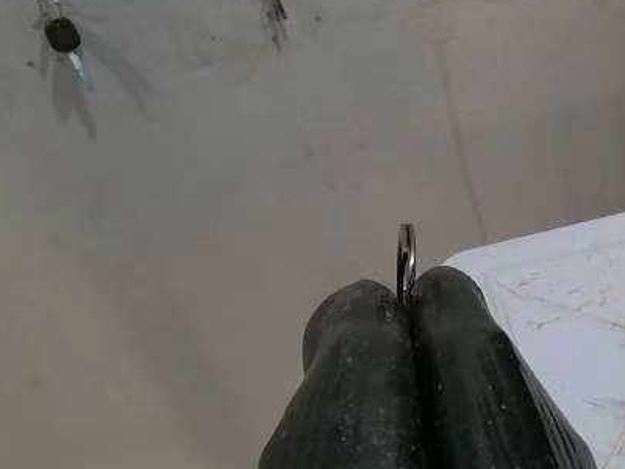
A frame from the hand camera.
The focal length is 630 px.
Would you say the spot at pixel <580, 374> or the spot at pixel <83, 311> is farther from the camera? the spot at pixel <83, 311>
Tell me how far into the scene the spot at pixel <577, 400> sits, measured from the camera. Round it. roughly 10 in
How much is the distance from the spot at pixel <83, 311> to the spot at pixel <186, 60>? Round it. roughly 16 in
Depth order question: does the spot at pixel <186, 60> come after the spot at pixel <446, 410> going away from the camera? Yes or no? yes
